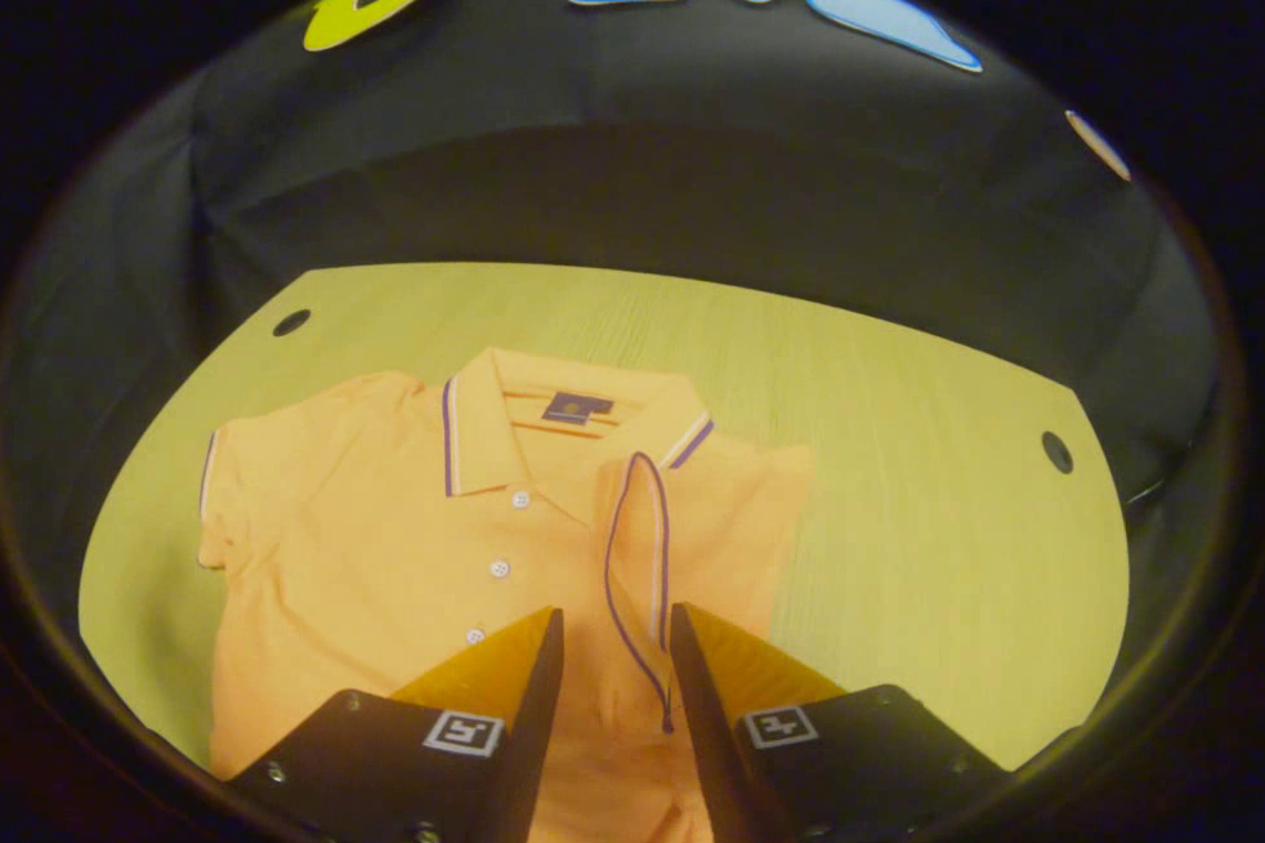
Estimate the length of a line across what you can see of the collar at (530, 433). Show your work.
True size: about 15.3 cm
Opposite edges: (444, 421), (689, 456)
Size in pixels = sqrt((689 - 444)^2 + (456 - 421)^2) = 247 px
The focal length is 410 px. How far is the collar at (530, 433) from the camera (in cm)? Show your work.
Depth = focal length * true size / size in pixels = 410 * 15.3 / 247 = 25.4 cm
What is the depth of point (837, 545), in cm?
19.5
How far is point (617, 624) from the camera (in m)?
0.166
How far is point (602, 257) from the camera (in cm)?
41.9
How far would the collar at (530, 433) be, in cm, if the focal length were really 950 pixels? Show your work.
Depth = focal length * true size / size in pixels = 950 * 15.3 / 247 = 58.8 cm
